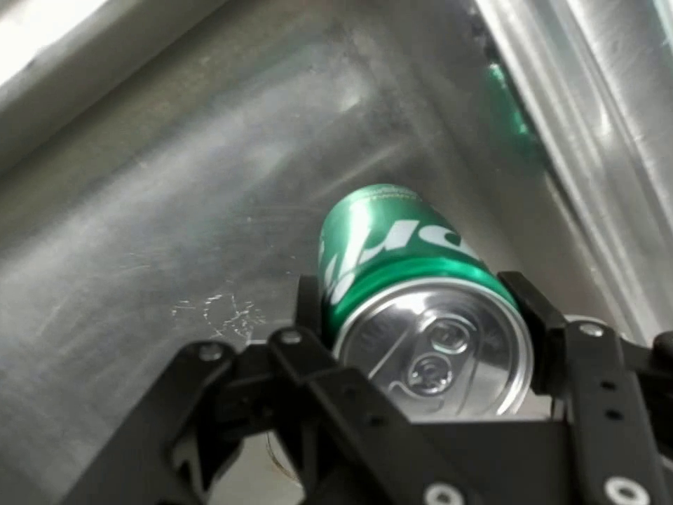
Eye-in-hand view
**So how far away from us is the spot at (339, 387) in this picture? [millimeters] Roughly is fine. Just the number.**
95

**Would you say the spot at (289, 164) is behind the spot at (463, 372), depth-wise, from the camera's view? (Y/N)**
Y

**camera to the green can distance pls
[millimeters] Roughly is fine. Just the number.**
152

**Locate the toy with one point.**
Can't see any toy

